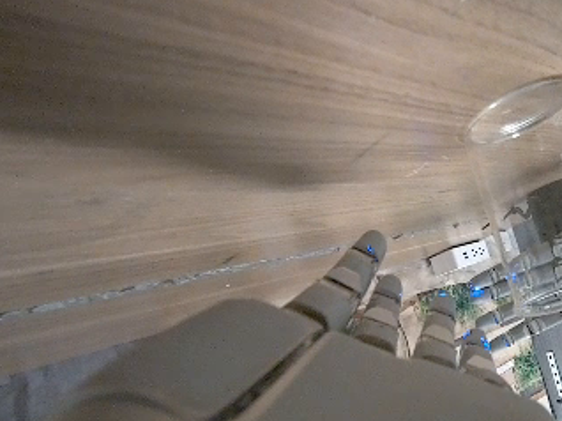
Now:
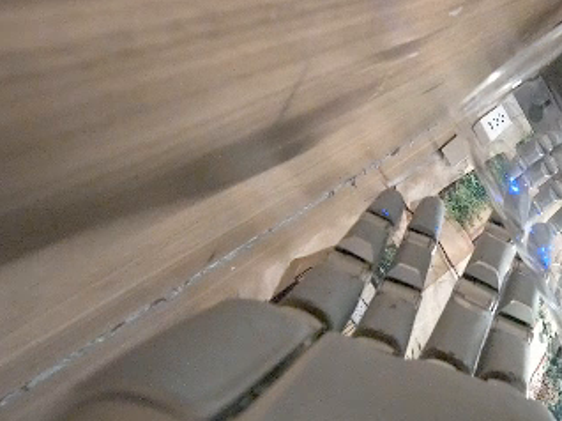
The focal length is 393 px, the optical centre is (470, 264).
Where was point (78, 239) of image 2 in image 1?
[202, 184]
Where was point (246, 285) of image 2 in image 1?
hidden
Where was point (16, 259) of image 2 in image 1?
[171, 178]
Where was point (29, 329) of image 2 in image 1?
[104, 245]
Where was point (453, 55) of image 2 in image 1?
[468, 171]
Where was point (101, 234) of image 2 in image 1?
[212, 188]
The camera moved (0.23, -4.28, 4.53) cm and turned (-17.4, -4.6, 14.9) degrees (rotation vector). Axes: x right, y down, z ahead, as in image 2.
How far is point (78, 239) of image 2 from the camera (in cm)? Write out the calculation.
Match in image 1: (202, 184)
Lens distortion: small, but non-square pixels can throw off triangulation
Depth ~ 10.7 cm
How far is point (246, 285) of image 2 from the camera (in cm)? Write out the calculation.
Match in image 1: hidden, so can't triangulate
Depth ~ 49.1 cm
